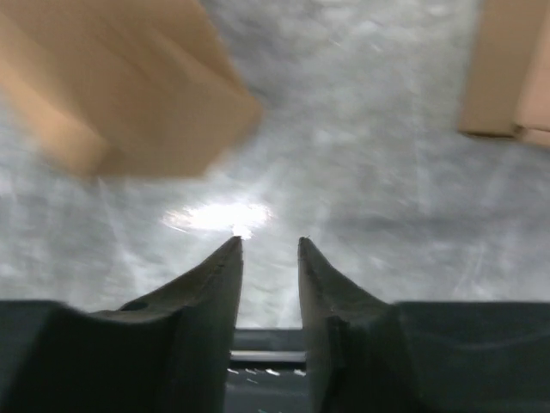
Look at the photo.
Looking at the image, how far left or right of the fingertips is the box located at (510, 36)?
right 105 millimeters
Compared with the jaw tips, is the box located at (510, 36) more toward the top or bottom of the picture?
top
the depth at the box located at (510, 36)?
146 millimeters
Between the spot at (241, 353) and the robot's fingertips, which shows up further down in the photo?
the spot at (241, 353)
